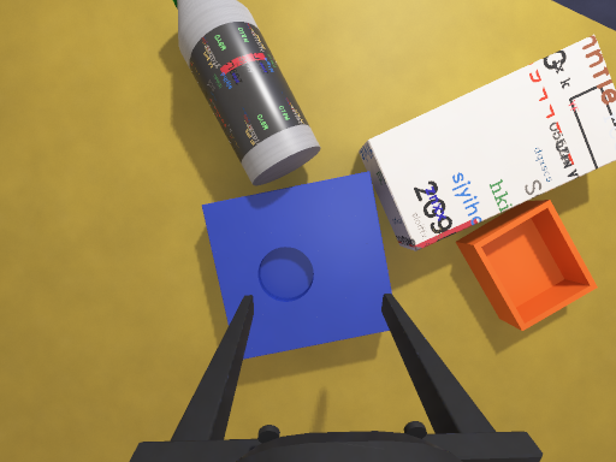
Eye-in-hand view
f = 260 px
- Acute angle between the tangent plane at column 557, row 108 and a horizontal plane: 0 degrees
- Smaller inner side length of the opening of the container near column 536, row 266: 54 millimetres
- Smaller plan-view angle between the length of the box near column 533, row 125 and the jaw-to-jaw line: 25 degrees
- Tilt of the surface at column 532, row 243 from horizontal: 0 degrees
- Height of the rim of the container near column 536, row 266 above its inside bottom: 19 millimetres
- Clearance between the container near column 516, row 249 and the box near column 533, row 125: 9 millimetres
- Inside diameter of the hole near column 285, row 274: 38 millimetres
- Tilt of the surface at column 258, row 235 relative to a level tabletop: 0 degrees
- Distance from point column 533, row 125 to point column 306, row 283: 185 millimetres
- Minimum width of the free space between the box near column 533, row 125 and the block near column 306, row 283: 6 millimetres
